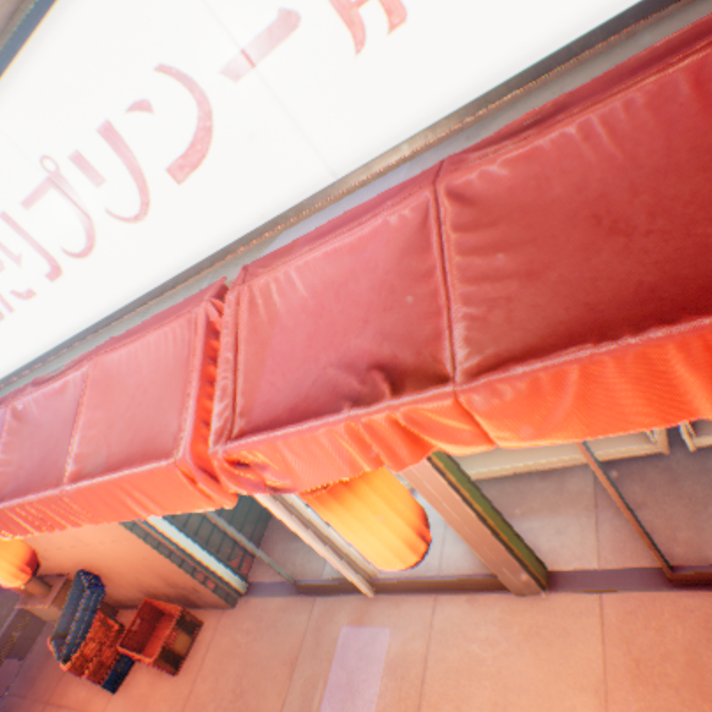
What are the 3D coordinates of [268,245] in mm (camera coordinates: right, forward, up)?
(-499, 3098, 627)

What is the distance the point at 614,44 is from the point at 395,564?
8.99ft

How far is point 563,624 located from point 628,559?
727 mm

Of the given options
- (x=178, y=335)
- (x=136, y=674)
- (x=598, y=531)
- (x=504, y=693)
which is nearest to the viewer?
(x=178, y=335)

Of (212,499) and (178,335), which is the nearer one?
(212,499)

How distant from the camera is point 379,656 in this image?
17.8 feet

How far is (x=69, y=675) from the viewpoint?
809cm

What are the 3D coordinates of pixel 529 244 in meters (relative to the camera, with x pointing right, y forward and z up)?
(0.58, 1.92, 0.38)

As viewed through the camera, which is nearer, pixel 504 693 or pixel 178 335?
pixel 178 335

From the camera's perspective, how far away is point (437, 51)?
221 cm

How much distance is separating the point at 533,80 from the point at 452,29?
38 centimetres

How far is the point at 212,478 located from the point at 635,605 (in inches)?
138

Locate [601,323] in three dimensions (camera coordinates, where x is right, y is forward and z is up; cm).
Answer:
(70, 168, 10)

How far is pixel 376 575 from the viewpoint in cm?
606

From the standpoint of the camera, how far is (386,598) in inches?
229

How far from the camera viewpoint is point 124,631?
24.2 feet

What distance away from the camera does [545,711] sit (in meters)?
4.36

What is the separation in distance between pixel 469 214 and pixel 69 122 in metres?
2.24

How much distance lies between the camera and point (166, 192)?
120 inches

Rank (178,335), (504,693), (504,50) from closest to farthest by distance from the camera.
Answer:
(504,50), (178,335), (504,693)

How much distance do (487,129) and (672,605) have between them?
379 centimetres

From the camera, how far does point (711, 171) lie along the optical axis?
1.65 meters

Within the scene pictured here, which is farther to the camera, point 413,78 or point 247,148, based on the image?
point 247,148
